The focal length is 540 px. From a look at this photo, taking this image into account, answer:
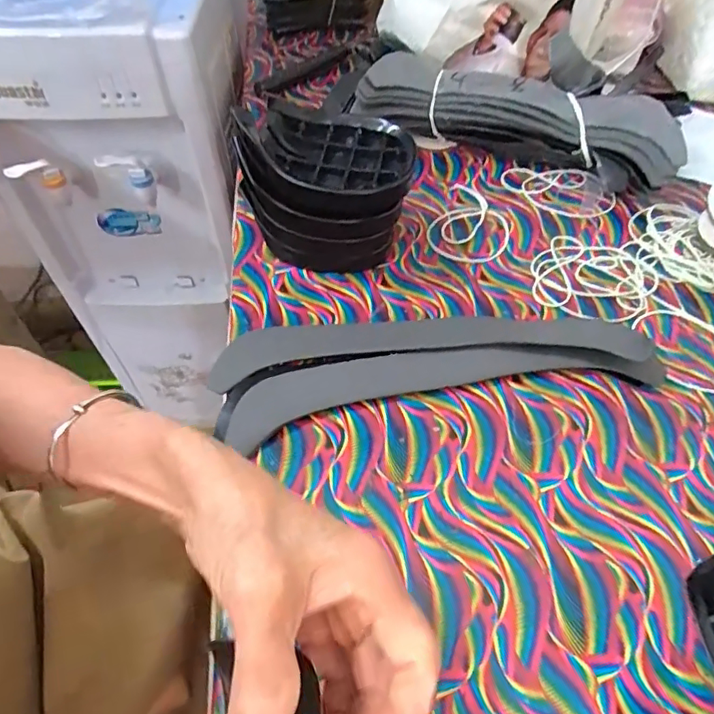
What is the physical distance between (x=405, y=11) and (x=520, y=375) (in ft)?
1.402

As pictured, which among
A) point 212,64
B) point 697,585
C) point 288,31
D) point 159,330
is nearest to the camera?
point 697,585

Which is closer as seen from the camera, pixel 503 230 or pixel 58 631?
pixel 58 631

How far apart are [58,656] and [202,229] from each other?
1.859 ft

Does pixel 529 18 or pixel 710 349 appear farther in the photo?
pixel 529 18

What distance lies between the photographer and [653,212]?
0.498m

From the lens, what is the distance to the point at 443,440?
351 millimetres

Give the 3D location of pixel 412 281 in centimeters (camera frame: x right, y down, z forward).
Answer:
(4.6, -6.3, 44.3)

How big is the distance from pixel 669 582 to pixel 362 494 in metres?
0.177

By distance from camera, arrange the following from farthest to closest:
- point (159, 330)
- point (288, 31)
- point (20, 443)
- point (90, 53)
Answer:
point (159, 330) → point (288, 31) → point (90, 53) → point (20, 443)

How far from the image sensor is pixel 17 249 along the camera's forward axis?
1123mm

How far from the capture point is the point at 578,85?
52.5 centimetres

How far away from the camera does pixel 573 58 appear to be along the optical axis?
1.684 ft

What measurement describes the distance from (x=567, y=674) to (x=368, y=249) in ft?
1.028

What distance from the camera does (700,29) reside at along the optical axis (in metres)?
0.600

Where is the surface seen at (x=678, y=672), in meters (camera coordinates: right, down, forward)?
(0.163, 0.160, 0.272)

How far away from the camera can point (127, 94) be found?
556 millimetres

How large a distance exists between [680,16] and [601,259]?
1.319ft

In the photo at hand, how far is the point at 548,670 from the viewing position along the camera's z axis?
0.272 meters

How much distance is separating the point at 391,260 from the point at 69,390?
264 millimetres

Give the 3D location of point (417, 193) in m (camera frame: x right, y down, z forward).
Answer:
(0.057, -0.155, 0.511)

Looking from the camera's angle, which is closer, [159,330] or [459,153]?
[459,153]

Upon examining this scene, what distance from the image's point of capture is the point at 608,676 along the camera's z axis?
0.270 metres
